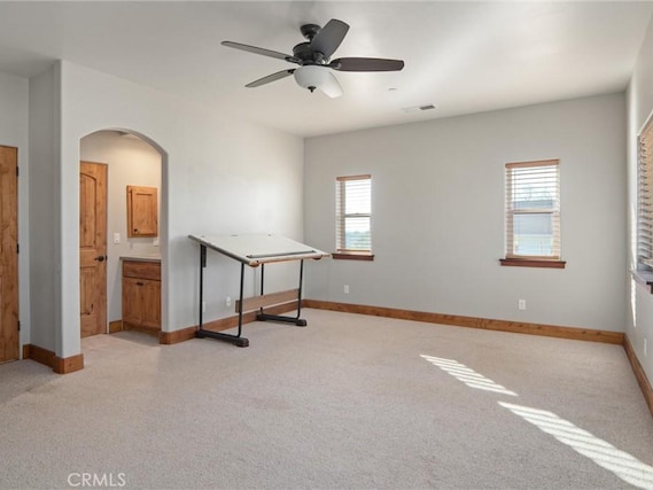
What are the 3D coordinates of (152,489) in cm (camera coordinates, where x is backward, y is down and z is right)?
(-205, 117, -84)

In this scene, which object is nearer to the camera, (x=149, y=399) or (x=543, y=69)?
(x=149, y=399)

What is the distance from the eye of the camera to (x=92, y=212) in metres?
5.05

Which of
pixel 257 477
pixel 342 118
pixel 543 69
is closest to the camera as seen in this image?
pixel 257 477

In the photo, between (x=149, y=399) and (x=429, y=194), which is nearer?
(x=149, y=399)

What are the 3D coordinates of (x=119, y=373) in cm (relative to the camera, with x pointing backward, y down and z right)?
(-369, 111, -178)

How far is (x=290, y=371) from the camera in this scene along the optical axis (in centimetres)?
375

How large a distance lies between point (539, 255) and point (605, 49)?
2.34 metres

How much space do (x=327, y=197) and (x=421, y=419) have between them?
14.1 feet

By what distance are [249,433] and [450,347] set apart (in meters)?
2.62

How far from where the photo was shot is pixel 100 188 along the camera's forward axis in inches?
201

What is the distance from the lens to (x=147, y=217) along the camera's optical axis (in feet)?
18.5

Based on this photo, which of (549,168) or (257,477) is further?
(549,168)

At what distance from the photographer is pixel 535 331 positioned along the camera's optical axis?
16.4 ft

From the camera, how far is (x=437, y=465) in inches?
88.6

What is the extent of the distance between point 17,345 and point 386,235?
4.42 meters

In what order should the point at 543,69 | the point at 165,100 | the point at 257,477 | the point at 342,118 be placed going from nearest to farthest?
1. the point at 257,477
2. the point at 543,69
3. the point at 165,100
4. the point at 342,118

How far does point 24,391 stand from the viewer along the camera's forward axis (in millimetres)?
3279

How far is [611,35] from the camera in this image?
10.4 ft

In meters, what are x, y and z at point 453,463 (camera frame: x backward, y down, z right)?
(-2.27, 1.17, 0.68)

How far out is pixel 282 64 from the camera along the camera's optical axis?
3.77 m

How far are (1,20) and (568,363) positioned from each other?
532cm

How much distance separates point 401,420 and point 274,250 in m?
2.81
